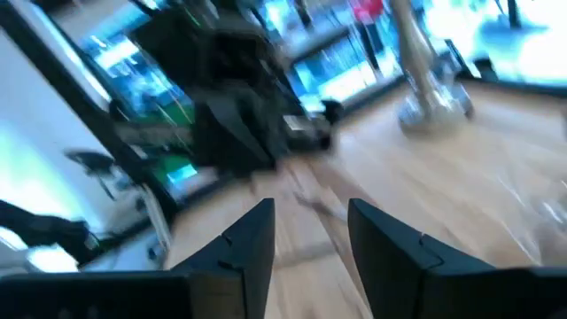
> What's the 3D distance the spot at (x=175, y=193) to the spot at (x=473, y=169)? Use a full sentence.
Measured in 3D, the distance from the spot at (x=175, y=193) to the spot at (x=473, y=169) is 64.5 centimeters.
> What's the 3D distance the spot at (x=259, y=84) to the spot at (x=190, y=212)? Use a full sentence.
Measured in 3D, the distance from the spot at (x=259, y=84) to the spot at (x=190, y=212) is 53.5 centimeters.
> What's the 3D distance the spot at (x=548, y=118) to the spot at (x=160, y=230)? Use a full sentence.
Measured in 3D, the distance from the spot at (x=548, y=118) to the spot at (x=160, y=230) is 74.1 centimeters.
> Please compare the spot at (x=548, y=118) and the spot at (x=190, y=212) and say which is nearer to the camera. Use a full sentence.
Looking at the spot at (x=548, y=118) and the spot at (x=190, y=212), the camera sits closer to the spot at (x=548, y=118).
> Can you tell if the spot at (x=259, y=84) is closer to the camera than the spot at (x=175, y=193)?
yes
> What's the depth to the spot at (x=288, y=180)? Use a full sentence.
The camera's distance to the spot at (x=288, y=180) comes out to 61.4 centimeters.
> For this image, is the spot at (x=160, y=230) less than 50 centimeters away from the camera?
no
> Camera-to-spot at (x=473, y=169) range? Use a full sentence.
In camera coordinates, the spot at (x=473, y=169) has a depth of 40.2 centimeters.
